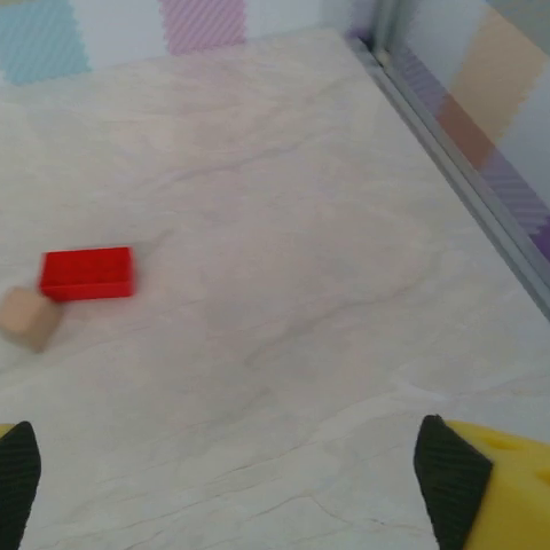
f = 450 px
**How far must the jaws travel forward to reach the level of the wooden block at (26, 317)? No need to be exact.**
~18 cm

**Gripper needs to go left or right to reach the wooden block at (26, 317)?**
left

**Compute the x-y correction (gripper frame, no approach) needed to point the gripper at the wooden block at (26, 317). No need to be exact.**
13 cm to the left, 8 cm down

